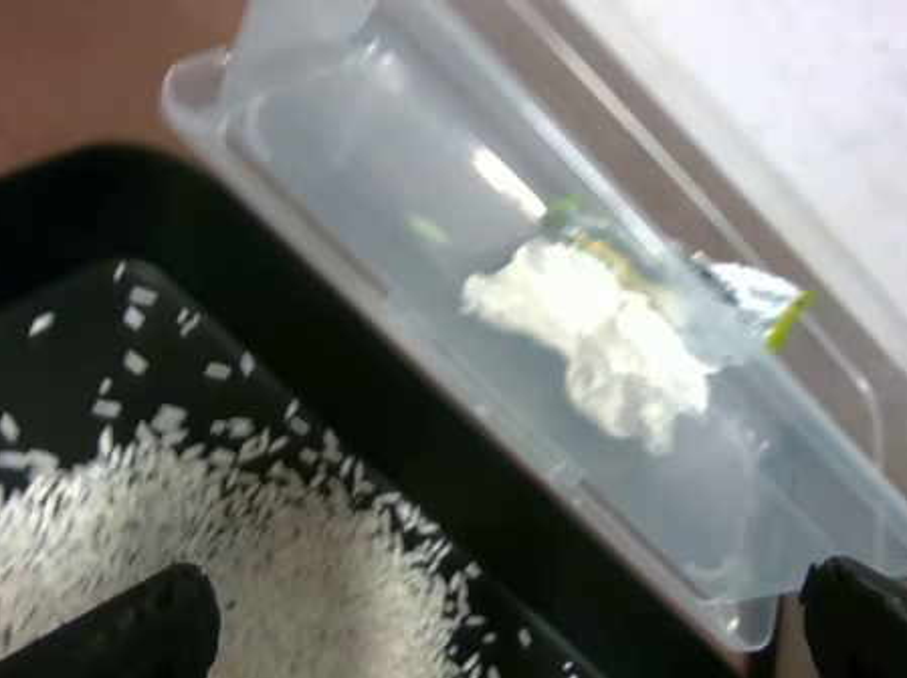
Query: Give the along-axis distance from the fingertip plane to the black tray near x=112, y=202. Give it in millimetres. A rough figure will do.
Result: 115 mm.
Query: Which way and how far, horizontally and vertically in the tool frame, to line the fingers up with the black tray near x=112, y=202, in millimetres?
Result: Left 111 mm, up 32 mm.
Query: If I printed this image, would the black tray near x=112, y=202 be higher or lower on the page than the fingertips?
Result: Higher.
